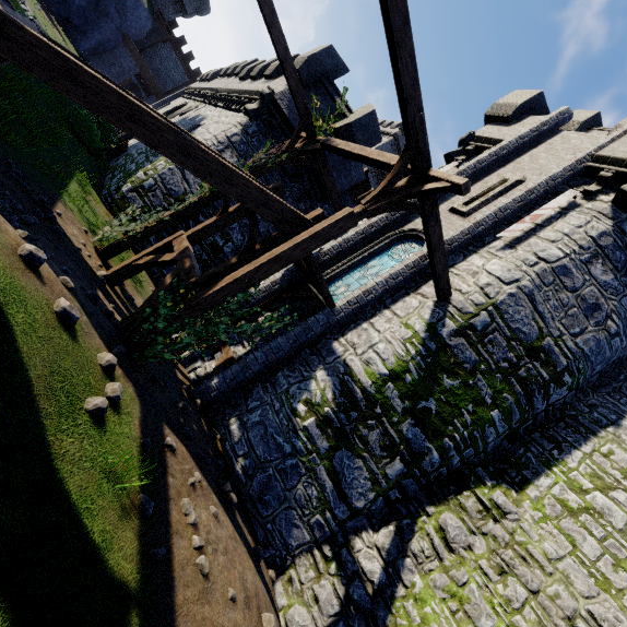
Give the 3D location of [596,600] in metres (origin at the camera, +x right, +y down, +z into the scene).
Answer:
(5.39, 5.44, 6.47)

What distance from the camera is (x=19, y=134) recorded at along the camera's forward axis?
10568 millimetres

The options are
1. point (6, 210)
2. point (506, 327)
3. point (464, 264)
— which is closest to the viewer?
point (6, 210)

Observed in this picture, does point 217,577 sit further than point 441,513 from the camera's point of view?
No

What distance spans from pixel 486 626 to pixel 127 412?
7565 mm

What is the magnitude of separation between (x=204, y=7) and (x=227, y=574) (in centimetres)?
6255

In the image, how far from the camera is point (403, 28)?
18.1 feet

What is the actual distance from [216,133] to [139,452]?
14.6 m

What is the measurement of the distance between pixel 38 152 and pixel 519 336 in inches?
596

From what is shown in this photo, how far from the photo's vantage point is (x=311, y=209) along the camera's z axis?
56.2 feet

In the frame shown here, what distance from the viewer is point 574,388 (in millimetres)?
9144

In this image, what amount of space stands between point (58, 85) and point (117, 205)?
10558 mm

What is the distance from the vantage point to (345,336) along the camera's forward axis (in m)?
9.59

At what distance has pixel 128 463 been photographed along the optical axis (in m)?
4.67

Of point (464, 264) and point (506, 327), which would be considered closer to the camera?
point (506, 327)

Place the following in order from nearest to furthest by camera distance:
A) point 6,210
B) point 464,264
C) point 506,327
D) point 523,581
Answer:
point 6,210 < point 523,581 < point 506,327 < point 464,264

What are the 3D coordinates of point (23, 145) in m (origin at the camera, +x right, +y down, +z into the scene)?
(-8.37, -4.86, 10.40)

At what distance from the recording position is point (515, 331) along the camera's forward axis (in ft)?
28.6

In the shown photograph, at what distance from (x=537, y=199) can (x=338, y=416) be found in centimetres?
882

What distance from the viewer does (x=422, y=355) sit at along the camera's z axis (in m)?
8.59

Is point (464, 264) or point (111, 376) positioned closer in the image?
point (111, 376)

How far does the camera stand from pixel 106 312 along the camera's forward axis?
7279mm

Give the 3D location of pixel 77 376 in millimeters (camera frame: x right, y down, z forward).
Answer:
(-2952, 784, 4474)
